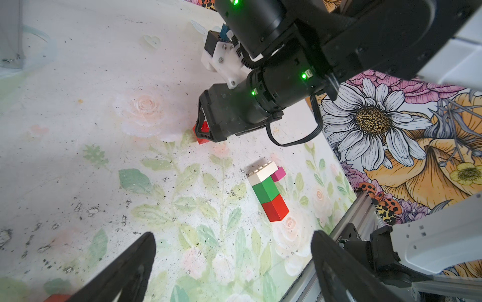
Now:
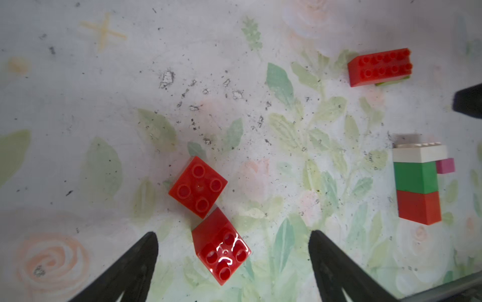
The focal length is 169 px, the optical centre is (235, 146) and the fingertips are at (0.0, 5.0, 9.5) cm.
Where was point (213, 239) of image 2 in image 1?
out of view
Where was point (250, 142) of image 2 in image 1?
[118, 243]
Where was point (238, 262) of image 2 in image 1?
out of view
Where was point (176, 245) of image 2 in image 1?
out of view
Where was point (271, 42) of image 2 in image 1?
[117, 153]
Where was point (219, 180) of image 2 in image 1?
out of view
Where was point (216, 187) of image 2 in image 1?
out of view
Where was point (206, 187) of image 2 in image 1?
out of view
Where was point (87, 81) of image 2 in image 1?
out of view
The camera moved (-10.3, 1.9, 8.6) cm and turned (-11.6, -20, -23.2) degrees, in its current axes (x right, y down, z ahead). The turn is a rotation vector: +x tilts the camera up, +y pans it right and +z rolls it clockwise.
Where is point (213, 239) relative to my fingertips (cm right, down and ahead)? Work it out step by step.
Same point in image 1: out of view, so can't triangulate
Depth by eye ≈ 12.5 cm
Right of the camera ≈ -1.7 cm
Down from the camera ≈ 6.5 cm
Offset = (right, down, depth) − fingertips = (-1.7, 6.5, 12.5) − (0.0, 5.0, 9.5) = (-1.7, 1.5, 3.0) cm
Between the fingers? no
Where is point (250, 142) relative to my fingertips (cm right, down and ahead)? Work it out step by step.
Same point in image 1: (118, 243)
Lens distortion: small
Without the rotation = (118, 243) rotated by (11.6, 20, 23.2) degrees = (178, 160)
Disparity in x = 178 − 250 = -72 px
Pixels from centre = 178 − 235 = -57 px
Depth = (focal length × move right − pixels from centre × move ahead) / disparity = (169 × (-10.3) − (-57) × 8.6) / (-72) = (-1740.7 − (-490.2)) / (-72) = -1250.5 / (-72) = 17.4 cm
Right of the camera = (x − centre x) × depth / focal length = (250 − 235) × 17.4 / 169 = 1.5 cm
Down from the camera = (y − centre y) × depth / focal length = (142 − 146) × 17.4 / 169 = -0.4 cm
Offset = (right, down, depth) − fingertips = (1.5, -0.4, 17.4) − (0.0, 5.0, 9.5) = (1.5, -5.4, 7.9) cm
Between the fingers? no
